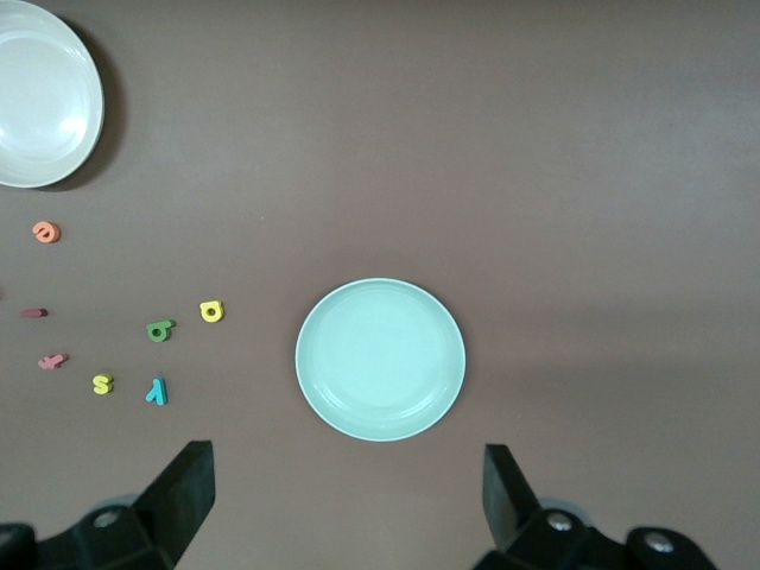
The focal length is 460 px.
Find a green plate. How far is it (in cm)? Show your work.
Position in the image: (381, 359)
Edge pixels: (295, 359), (466, 359)
Apparent size = 466 - 295 = 171 px
Actual size: about 20.0 cm
Depth = focal length * actual size / apparent size = 460 * 20.0 / 171 = 53.8 cm
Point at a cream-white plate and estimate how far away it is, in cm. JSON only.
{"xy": [43, 95], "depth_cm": 52.2}
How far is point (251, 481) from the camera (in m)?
0.598
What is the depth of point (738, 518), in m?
0.568
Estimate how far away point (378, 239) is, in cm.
53.8
